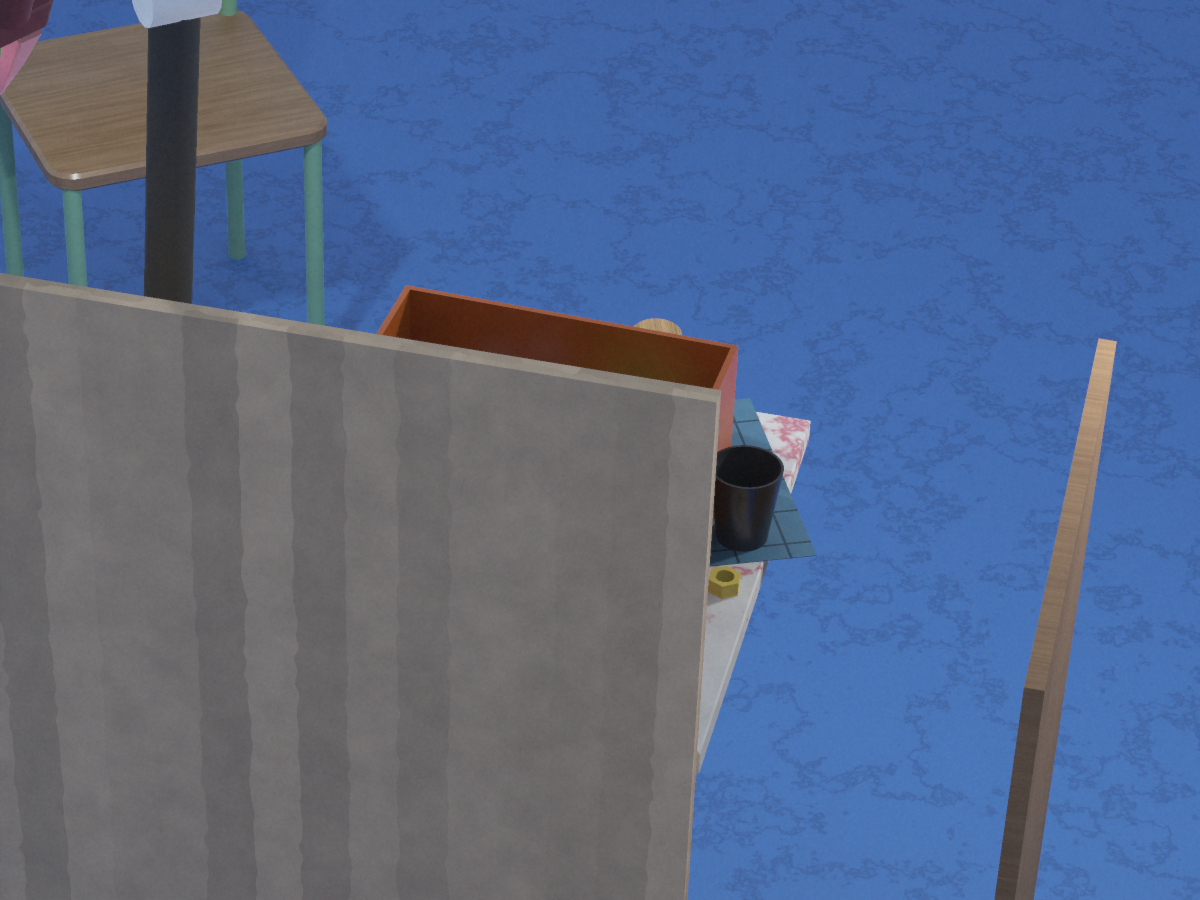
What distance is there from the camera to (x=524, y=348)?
3.695 meters

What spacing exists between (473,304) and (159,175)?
0.601 metres

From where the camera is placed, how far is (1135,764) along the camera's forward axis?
4615 mm

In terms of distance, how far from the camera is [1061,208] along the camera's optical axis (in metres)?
5.815

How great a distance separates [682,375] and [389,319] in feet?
1.072

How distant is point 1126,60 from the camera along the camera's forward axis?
6259mm

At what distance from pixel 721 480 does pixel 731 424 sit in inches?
5.49

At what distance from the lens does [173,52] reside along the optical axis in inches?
120.28

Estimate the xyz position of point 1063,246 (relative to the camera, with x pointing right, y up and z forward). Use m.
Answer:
(0.794, 0.349, 5.713)

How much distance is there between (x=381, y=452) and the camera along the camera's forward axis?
3088 millimetres

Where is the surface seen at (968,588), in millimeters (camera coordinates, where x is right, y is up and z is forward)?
(545, -205, 4926)

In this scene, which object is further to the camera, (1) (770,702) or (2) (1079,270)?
(2) (1079,270)

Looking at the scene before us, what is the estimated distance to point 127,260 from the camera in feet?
18.301

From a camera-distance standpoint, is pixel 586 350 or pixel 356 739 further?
pixel 586 350

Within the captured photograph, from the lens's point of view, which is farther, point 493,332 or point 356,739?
point 493,332

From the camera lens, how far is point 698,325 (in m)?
5.476

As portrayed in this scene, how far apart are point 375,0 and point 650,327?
2.754 m
